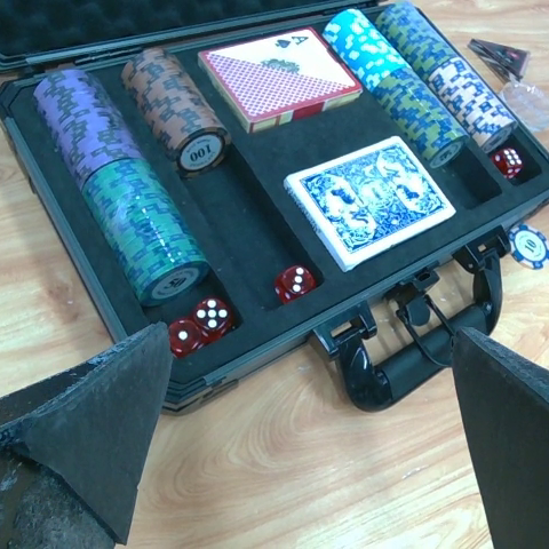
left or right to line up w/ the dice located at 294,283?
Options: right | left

left

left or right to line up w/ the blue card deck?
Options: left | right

right

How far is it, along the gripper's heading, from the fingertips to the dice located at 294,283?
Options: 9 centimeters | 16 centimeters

9 centimeters

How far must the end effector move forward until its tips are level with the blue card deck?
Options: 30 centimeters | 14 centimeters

14 centimeters

